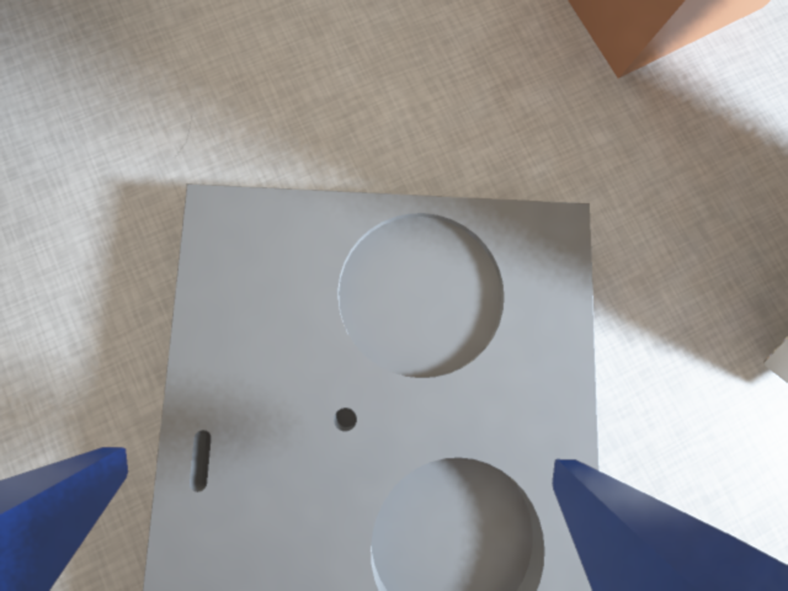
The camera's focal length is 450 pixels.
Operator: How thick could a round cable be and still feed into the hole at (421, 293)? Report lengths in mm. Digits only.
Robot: 54
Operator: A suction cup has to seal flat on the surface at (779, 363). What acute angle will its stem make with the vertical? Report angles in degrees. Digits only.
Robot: 90
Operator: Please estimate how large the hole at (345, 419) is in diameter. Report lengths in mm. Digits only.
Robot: 7
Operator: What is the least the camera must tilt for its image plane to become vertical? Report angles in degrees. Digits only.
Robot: 81
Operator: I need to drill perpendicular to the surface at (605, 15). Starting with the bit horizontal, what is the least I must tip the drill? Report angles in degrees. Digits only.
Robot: 0
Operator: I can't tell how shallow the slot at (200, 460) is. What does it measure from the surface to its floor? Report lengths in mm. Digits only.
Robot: 10
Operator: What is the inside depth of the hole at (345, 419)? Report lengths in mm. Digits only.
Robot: 10
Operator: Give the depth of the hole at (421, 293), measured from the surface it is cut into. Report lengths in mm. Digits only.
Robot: 4
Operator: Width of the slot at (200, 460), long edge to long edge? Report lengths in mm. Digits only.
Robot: 5
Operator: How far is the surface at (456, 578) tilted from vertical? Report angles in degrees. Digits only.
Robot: 90
